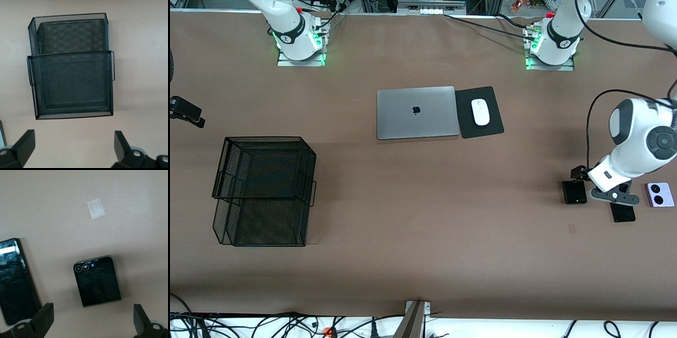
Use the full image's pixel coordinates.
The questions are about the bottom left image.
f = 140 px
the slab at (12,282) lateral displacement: left by 6.1in
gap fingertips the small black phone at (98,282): 2.8in
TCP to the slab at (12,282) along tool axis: 3.3in
